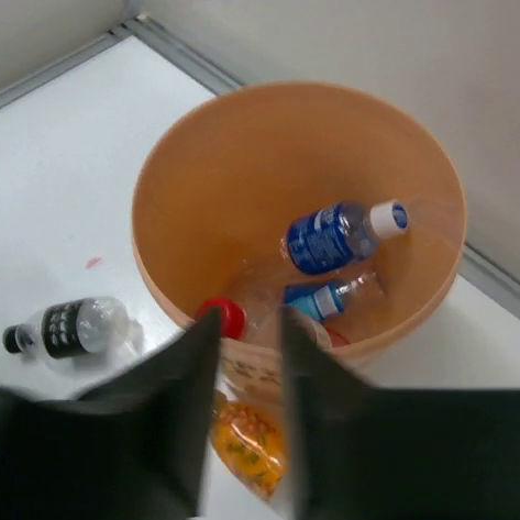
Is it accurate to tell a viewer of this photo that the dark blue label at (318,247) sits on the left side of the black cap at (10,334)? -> No
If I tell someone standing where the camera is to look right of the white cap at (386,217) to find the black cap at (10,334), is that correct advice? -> No
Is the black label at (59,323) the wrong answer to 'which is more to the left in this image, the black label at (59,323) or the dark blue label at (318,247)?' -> No
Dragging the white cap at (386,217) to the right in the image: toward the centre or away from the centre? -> Away from the centre
